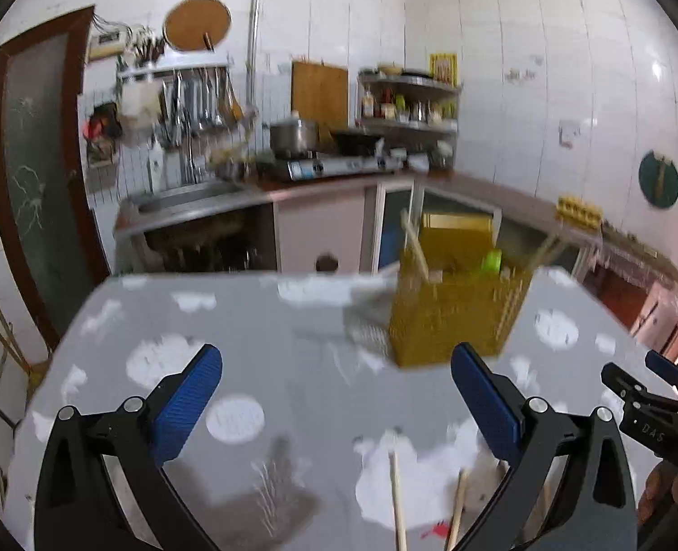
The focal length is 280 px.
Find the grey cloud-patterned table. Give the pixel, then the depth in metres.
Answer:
(254, 324), 0.372 metres

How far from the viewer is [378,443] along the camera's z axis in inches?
9.21

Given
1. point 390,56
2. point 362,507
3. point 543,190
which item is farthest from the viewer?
point 390,56

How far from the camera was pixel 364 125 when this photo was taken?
1774 mm

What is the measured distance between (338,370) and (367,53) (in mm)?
2121

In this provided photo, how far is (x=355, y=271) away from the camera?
1.620 metres

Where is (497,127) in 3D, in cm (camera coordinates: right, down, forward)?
(108.1, -99.5, 146.7)

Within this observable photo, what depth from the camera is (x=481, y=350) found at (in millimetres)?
318

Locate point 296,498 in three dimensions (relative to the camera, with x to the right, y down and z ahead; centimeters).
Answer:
(-3.5, 19.1, 18.0)

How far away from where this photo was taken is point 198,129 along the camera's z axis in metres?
1.076

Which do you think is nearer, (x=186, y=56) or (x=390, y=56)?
(x=186, y=56)

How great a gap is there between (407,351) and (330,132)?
1.425 m

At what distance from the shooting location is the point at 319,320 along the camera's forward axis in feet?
1.275

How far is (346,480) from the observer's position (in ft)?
0.651

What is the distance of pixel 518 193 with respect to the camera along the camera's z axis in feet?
4.671

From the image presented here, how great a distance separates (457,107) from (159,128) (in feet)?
6.276

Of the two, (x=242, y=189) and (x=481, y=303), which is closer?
(x=481, y=303)

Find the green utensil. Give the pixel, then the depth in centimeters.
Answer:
[491,261], 25.4 centimeters

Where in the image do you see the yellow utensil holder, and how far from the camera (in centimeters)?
(452, 315), 28.2 centimeters

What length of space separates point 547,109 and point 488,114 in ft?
1.466
